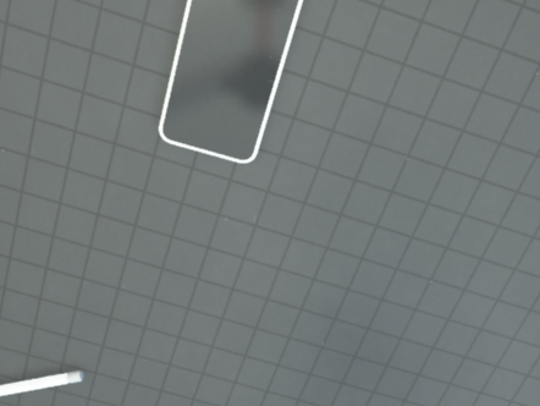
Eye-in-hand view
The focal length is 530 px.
**If you measured from the camera, would the phone at x=233, y=39 or the pencil at x=21, y=385 be closer?
A: the phone
B: the pencil**
A

**How far does the camera sit from pixel x=159, y=136?
A: 379 mm
B: 264 mm**
A

**Please report the distance between the lens and pixel x=310, y=286.
A: 844 mm
B: 1673 mm
C: 426 mm**
C

**Distance of the phone at x=233, y=39 relative to the pencil at x=21, y=385?
A: 342 mm
B: 718 mm**
A

**So is pixel x=473, y=129 further from the camera than 200 mm, would you say?
A: Yes
B: No**
A

**Quick one: depth of pixel x=219, y=50?
A: 350 mm
B: 166 mm
C: 740 mm**
A

**I want to know how far pixel x=254, y=259 is from the camera.
A: 417 mm
B: 697 mm**
A

**please estimate depth for pixel x=249, y=50
A: 177 mm
B: 351 mm
C: 90 mm
D: 45 mm**
B

